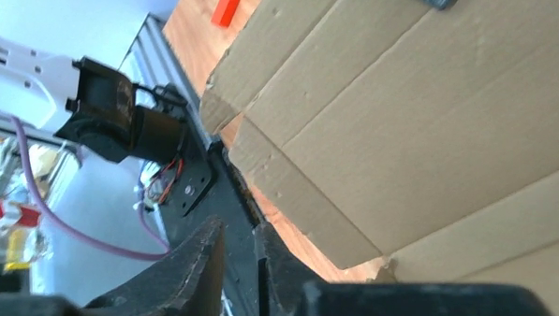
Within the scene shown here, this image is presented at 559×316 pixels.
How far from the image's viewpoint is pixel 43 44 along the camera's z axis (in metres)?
0.646

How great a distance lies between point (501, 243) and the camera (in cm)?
22.6

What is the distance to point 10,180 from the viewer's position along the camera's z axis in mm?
1186

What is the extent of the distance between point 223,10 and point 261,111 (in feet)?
0.985

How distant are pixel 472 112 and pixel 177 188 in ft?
1.149

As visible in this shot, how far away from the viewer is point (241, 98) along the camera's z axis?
238 millimetres

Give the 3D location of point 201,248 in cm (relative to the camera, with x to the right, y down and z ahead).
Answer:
(-2.1, 2.5, 10.9)

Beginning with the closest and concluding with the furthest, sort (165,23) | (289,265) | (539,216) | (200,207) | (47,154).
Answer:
(289,265) → (539,216) → (200,207) → (165,23) → (47,154)

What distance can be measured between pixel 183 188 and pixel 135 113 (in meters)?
0.100

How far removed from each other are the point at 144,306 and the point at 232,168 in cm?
36.2

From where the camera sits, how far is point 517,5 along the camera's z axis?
170mm

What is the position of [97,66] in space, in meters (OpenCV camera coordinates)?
(-0.186, -0.093, 0.403)

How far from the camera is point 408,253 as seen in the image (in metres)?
0.260

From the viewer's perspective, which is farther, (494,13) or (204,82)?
(204,82)

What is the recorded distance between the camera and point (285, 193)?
0.847 feet

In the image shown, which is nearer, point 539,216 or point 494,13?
point 494,13

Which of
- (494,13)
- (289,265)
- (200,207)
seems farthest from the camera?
(200,207)

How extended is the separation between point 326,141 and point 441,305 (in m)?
0.205

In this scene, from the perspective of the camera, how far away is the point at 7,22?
60.1cm

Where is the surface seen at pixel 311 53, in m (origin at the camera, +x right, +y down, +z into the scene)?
(0.016, -0.054, 0.212)

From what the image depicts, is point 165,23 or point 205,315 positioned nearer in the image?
point 205,315

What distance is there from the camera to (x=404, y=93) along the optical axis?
8.13 inches

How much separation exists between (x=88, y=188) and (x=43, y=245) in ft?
0.637
